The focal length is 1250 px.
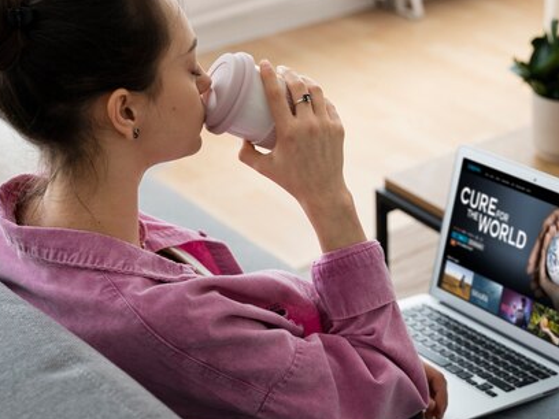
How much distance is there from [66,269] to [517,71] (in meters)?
1.33

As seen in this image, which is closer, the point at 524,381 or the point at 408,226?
the point at 524,381

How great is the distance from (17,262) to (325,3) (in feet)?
10.3

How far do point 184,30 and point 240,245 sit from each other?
86 centimetres

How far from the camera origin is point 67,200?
130 cm

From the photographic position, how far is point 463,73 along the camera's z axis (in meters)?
3.86

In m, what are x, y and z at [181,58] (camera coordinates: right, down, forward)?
(-0.10, -0.16, 1.29)

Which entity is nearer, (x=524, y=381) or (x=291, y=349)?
(x=291, y=349)

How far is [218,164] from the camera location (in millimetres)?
3375

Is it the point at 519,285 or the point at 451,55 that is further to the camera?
the point at 451,55

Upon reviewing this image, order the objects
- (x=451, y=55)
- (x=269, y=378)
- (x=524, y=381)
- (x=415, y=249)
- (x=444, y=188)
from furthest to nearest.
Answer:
1. (x=451, y=55)
2. (x=415, y=249)
3. (x=444, y=188)
4. (x=524, y=381)
5. (x=269, y=378)

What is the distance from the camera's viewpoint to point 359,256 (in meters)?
1.34

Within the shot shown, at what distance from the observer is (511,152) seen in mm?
2463

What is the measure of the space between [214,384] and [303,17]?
10.4ft

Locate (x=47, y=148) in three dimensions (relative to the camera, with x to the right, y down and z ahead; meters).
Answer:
(-0.24, -0.06, 1.30)

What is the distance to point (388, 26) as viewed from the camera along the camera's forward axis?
13.9ft

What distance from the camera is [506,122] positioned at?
3540 mm

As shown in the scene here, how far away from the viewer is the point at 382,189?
2414 millimetres

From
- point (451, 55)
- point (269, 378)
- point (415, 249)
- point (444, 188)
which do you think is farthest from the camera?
point (451, 55)

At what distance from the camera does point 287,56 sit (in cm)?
401

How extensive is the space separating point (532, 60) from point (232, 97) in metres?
1.15

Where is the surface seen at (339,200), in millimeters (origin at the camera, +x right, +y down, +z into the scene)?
(65, -10, 1372)

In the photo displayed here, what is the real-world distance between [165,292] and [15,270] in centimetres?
19
